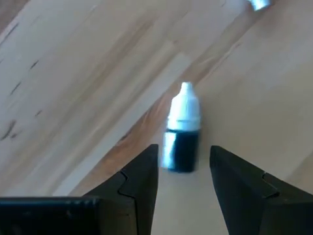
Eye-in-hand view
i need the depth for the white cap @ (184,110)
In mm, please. ~110 mm
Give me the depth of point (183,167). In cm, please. ~11.6 cm
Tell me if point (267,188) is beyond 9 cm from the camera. no
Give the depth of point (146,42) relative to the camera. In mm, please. ~118 mm
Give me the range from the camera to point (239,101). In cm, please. ~12.3 cm
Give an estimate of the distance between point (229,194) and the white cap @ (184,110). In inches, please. ~1.9 in
